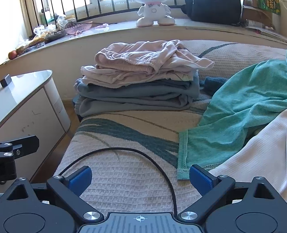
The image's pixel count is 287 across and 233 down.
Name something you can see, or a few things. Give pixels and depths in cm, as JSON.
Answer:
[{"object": "patterned bed cover", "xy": [131, 129], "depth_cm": 32.1}]

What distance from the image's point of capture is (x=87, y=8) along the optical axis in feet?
3.854

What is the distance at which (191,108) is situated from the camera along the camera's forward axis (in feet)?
1.181

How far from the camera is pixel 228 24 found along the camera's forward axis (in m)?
0.826

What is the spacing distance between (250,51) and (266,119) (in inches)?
14.55

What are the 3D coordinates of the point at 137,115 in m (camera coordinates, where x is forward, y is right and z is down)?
(0.350, -0.013, -0.003)

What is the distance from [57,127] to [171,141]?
20.16 inches

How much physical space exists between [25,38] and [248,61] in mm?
1936

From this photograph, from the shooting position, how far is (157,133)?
309 mm

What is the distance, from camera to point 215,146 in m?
0.262

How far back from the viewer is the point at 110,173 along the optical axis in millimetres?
249

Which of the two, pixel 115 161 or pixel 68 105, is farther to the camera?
pixel 68 105

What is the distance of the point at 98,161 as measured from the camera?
0.883 ft

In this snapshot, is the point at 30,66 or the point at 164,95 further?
the point at 30,66

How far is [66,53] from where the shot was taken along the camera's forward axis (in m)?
0.887

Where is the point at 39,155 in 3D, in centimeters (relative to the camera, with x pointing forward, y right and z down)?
(51.9, -39.0, 14.1)

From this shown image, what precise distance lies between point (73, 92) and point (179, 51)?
0.922 meters

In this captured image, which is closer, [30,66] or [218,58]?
[218,58]
